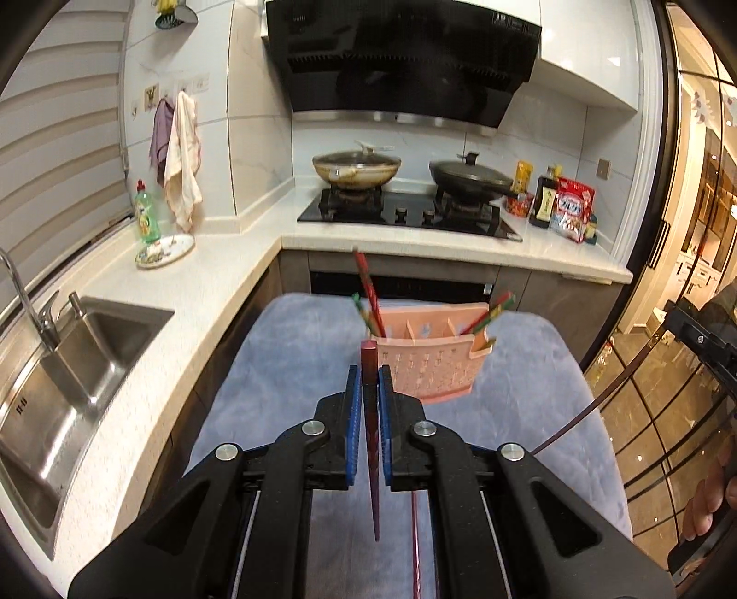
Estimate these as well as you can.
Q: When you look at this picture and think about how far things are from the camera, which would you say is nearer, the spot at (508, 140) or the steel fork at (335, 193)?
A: This photo doesn't show any steel fork.
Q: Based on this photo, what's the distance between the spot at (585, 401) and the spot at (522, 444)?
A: ~19.0 centimetres
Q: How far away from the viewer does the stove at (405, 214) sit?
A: Close to 88.7 centimetres.
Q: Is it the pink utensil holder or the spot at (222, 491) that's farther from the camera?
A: The pink utensil holder is more distant.
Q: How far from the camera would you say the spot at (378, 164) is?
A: I'd estimate 86.9 centimetres.
